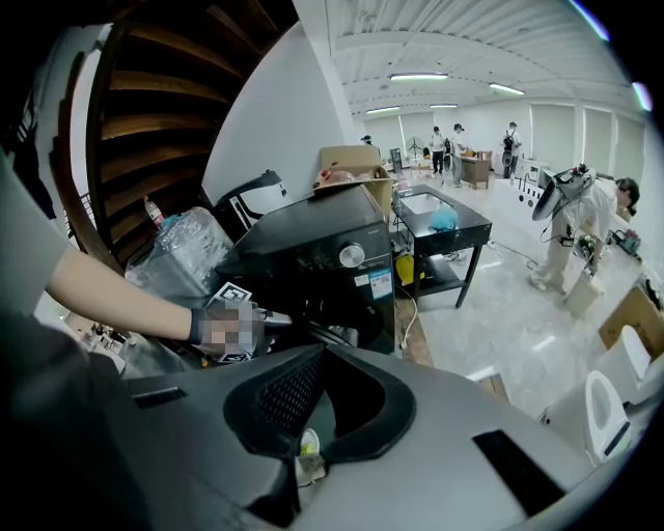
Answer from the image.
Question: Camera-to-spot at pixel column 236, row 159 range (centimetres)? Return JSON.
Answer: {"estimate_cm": 133.3}

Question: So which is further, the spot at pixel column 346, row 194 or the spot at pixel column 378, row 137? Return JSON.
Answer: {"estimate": "spot at pixel column 378, row 137"}

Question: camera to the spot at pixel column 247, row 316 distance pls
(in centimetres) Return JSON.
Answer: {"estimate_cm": 29.2}

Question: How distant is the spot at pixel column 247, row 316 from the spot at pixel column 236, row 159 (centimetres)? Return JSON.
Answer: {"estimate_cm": 183.1}

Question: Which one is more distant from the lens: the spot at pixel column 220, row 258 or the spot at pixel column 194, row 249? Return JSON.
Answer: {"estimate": "spot at pixel column 220, row 258"}

